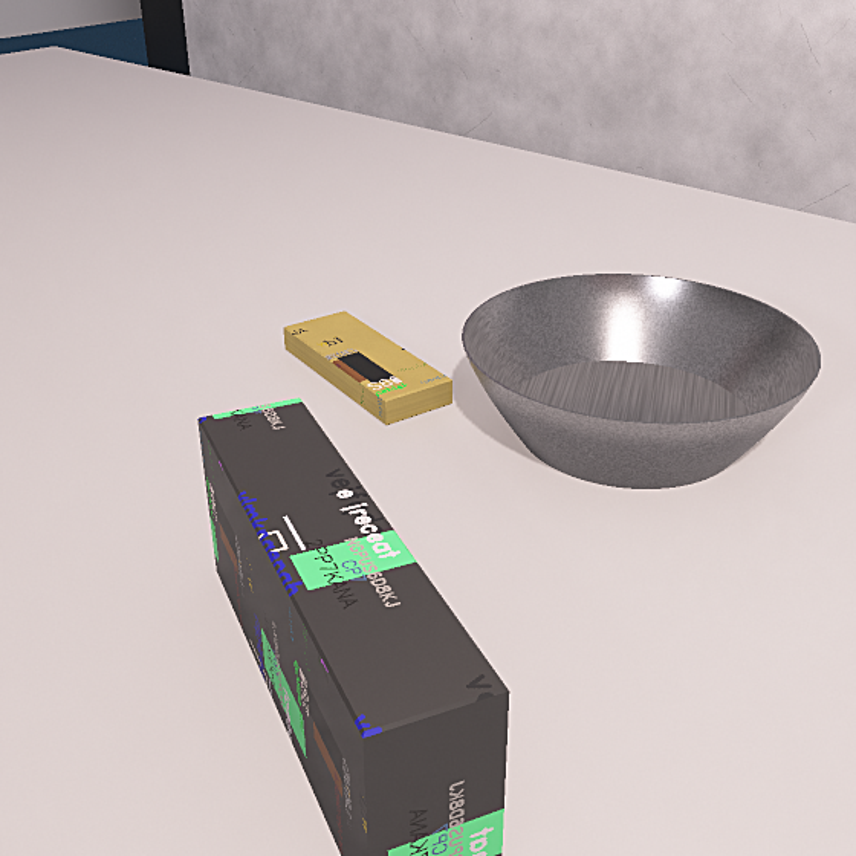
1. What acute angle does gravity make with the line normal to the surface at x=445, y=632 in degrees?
0°
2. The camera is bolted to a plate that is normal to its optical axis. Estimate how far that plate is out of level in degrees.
60°
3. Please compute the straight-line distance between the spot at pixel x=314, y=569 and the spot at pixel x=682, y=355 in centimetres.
26.6 centimetres
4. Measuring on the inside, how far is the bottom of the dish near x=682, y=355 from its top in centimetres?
3.4 centimetres
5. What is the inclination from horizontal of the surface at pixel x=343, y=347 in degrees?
0°
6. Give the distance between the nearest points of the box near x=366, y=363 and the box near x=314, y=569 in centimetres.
9.0 centimetres
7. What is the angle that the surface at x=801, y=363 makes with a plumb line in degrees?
26°
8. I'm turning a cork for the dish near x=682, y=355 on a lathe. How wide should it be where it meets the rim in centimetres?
13.8 centimetres
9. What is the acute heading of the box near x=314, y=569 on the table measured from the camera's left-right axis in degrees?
66°
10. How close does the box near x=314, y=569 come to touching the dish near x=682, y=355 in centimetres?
8.0 centimetres
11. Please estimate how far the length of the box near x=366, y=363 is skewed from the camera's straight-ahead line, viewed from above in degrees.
34°
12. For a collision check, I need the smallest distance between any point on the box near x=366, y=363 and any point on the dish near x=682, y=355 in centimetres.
1.9 centimetres
